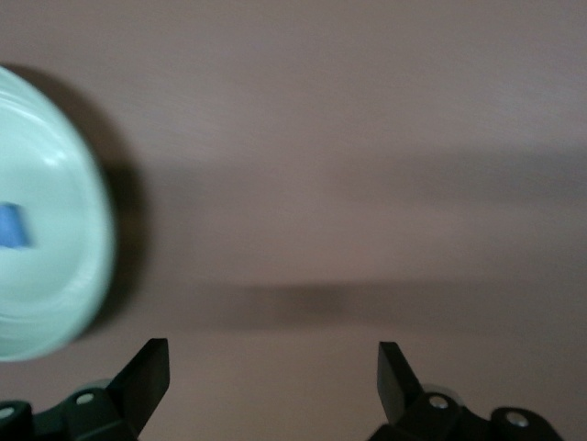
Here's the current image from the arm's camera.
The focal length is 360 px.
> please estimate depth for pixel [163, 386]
14.6 centimetres.
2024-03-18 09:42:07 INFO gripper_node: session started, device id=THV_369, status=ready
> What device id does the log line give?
THV_369
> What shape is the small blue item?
Roughly rectangular
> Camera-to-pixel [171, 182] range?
22.8 centimetres.
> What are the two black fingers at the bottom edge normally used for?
They are used for gripping and picking up objects.
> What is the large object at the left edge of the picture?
A pale green plate or bowl
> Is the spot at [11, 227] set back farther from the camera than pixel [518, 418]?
Yes.
